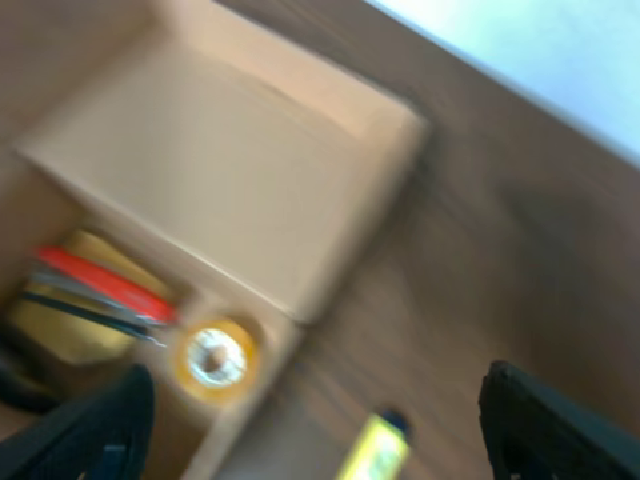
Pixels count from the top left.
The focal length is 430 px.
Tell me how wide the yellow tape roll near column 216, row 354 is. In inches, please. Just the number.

2.3

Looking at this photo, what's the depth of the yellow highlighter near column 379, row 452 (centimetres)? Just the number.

29.2

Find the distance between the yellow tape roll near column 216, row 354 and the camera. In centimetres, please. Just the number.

30.6

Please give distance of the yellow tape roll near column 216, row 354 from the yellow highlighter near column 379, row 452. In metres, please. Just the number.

0.130

